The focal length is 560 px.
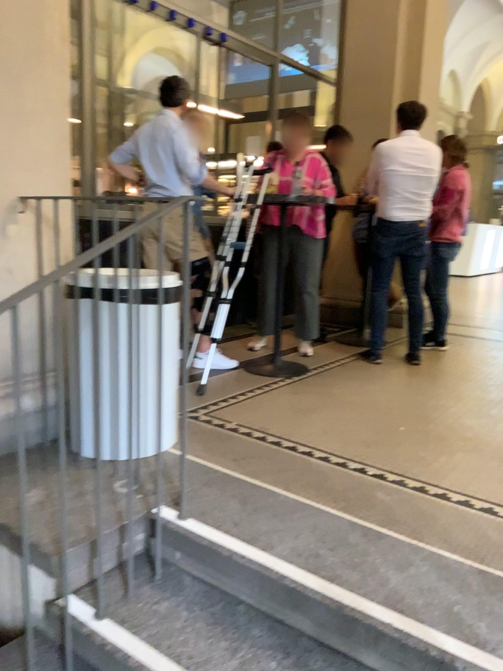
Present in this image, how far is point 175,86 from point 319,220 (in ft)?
4.07

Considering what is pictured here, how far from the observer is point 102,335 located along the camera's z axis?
2.11 m

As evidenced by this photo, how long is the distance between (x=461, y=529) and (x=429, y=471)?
0.43 meters

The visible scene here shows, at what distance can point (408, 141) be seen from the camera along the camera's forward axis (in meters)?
3.78

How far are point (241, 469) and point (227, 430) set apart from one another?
0.42m

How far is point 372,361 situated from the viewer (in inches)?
156

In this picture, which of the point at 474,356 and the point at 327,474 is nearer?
the point at 327,474

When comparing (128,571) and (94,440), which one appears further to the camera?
(94,440)

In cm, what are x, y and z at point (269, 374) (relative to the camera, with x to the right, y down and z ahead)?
(11, 26, 354)

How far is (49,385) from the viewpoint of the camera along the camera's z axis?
227 cm

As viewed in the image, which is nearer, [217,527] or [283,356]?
[217,527]

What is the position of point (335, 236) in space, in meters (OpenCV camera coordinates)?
(0.73, -0.86, 4.95)

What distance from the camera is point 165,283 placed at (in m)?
2.19

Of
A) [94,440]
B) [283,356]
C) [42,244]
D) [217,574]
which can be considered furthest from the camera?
[283,356]

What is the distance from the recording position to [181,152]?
3.35m

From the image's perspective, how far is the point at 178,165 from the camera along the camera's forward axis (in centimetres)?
336

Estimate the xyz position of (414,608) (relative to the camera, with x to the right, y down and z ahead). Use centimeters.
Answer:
(40, 68, 140)

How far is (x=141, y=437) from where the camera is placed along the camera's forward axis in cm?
221

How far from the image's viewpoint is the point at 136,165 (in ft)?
11.6

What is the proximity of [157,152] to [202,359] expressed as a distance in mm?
1281

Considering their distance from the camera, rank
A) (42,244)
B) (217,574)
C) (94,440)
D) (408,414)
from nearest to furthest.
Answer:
(217,574), (94,440), (42,244), (408,414)

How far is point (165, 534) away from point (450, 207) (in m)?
3.53

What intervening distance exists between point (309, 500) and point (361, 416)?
3.19 ft
